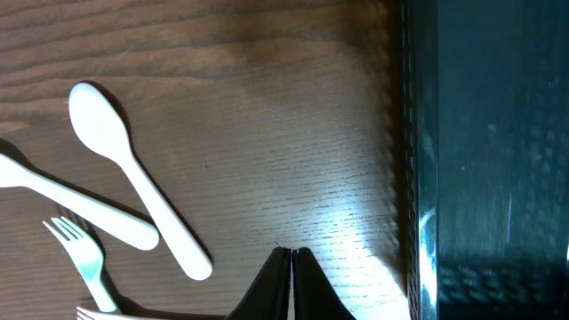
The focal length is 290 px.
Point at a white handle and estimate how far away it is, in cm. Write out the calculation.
Pixel: (190, 256)
Endpoints: (121, 162), (206, 277)
Apparent size = √((206 - 121)² + (277 - 162)²) = 143 px
Actual size ≈ 10.4 cm
Depth = focal length · actual size / apparent size = 290 · 10.4 / 143 = 21.1 cm
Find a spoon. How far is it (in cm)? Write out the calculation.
Pixel: (98, 123)
Endpoints: (72, 89), (206, 277)
Apparent size = √((206 - 72)² + (277 - 89)²) = 231 px
Actual size ≈ 16.1 cm
Depth = focal length · actual size / apparent size = 290 · 16.1 / 231 = 20.2 cm
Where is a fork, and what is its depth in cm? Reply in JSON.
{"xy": [80, 244], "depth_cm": 21.8}
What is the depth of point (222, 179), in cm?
20.0
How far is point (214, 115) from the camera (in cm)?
18.8
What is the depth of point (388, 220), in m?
0.20
